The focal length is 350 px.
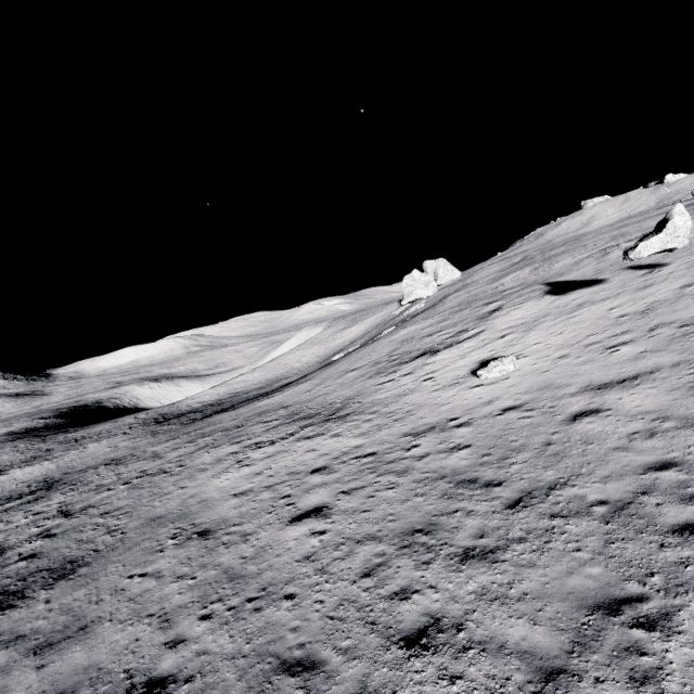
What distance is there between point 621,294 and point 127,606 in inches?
1044

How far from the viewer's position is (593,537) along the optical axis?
7.27 m

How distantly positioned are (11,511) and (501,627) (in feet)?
112

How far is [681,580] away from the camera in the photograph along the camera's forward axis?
5910 mm

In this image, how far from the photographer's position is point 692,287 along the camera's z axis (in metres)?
16.7

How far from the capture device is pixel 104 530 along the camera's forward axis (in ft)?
54.7

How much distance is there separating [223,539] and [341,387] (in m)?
15.5

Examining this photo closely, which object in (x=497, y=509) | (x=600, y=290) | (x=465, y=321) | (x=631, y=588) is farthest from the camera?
(x=465, y=321)

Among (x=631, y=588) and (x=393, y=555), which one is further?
(x=393, y=555)

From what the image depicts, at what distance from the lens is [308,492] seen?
13453 millimetres

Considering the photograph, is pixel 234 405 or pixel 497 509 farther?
pixel 234 405

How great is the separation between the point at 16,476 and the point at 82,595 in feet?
136

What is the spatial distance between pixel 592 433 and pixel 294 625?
968 centimetres

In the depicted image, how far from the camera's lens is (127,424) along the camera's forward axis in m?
57.0

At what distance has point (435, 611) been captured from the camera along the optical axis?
6.97 metres

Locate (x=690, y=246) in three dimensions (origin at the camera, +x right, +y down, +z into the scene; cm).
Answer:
(2208, -645, 2233)

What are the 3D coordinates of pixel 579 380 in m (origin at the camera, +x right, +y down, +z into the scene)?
(9.08, 1.29, 13.54)

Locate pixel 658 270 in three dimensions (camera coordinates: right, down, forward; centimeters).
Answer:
(1868, -458, 2080)

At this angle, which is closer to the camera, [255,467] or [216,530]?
[216,530]

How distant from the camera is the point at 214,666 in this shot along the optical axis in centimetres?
750

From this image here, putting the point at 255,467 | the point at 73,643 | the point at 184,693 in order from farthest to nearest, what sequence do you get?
the point at 255,467 > the point at 73,643 > the point at 184,693

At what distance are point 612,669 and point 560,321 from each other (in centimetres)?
1822

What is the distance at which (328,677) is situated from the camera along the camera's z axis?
6.46 m
